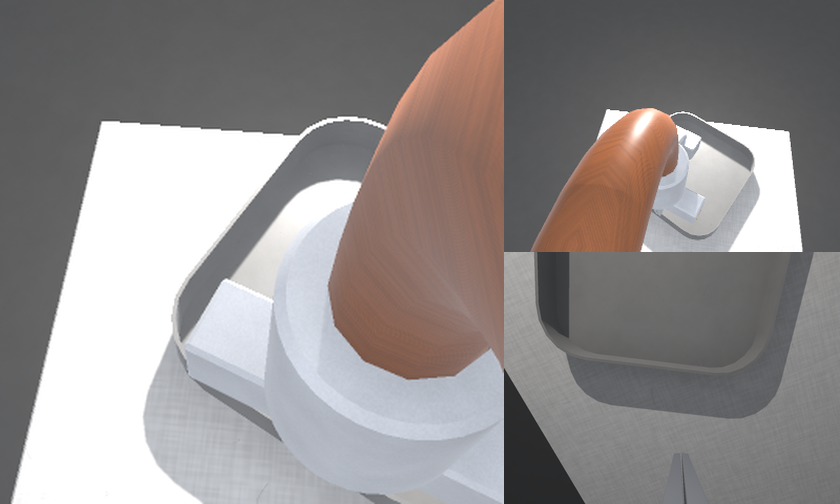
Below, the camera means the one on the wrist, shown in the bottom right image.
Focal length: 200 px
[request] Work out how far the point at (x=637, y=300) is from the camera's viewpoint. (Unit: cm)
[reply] about 23.8 cm
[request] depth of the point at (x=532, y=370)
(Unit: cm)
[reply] about 26.1 cm
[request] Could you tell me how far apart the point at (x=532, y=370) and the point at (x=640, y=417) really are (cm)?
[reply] about 15.2 cm
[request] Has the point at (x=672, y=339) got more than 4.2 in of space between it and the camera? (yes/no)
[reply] yes
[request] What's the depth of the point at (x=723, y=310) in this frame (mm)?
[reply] about 240 mm
